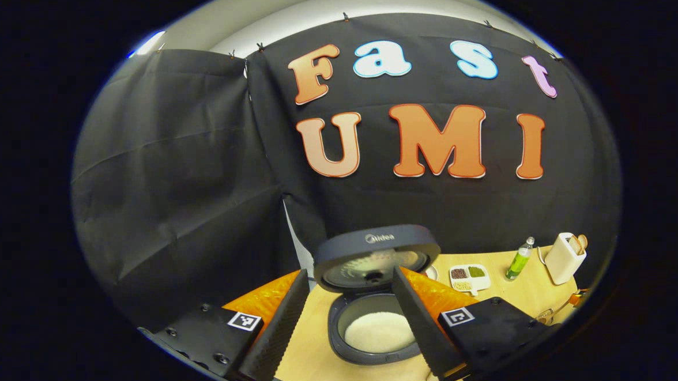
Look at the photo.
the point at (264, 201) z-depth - 87 cm
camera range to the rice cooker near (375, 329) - 34 cm
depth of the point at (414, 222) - 73 cm
